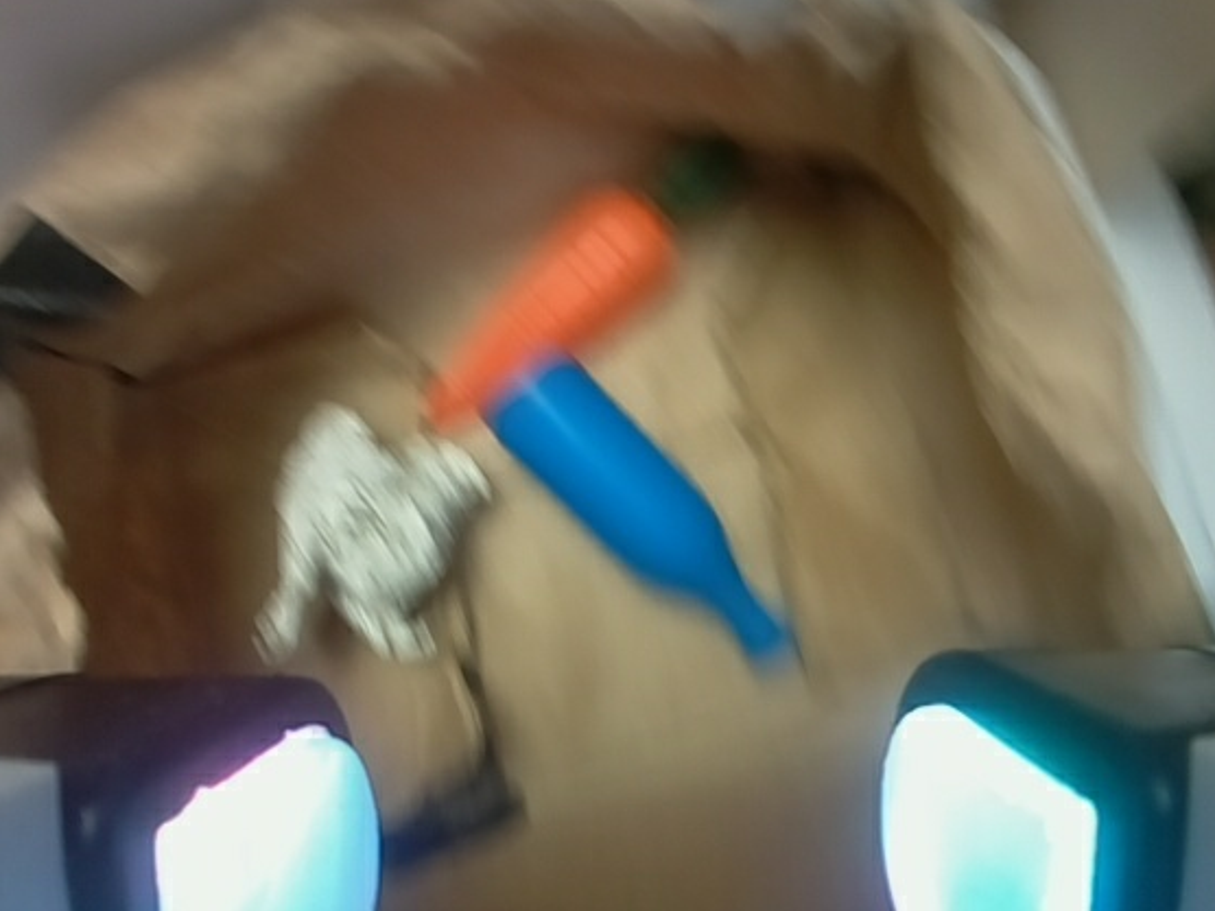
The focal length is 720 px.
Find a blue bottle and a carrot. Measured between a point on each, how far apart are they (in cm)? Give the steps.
Blue bottle: at (556, 420), depth ~ 20.8 cm
Carrot: at (606, 261), depth ~ 22.2 cm
Gap in the image plane ~ 5.2 cm
Depth gap = 22.2 - 20.8 = 1.4 cm
Straight-line distance = sqrt(gap in the image plane**2 + depth gap**2) = sqrt(5.2**2 + 1.4**2) = 5.4 cm
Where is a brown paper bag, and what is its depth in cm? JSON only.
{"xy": [881, 359], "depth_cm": 23.5}
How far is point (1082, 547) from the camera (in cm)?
13.6
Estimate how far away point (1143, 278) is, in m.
0.242
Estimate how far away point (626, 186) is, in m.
0.229
